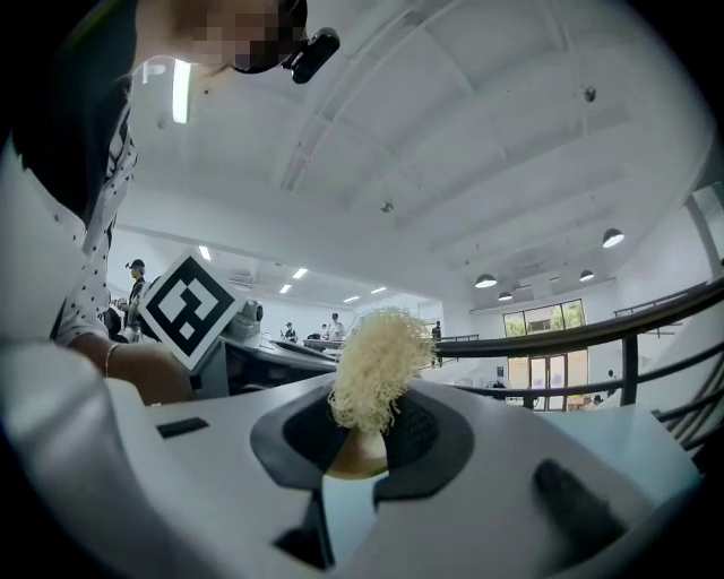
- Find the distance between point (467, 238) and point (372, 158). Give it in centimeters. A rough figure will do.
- 331 cm.
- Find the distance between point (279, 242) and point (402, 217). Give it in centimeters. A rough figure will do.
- 286 cm.
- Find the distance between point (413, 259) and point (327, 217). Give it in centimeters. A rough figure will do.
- 261 cm.
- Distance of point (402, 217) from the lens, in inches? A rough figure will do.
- 156 in.
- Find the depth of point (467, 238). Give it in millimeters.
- 4189 mm.
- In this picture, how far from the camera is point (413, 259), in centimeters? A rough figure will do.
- 464 cm.
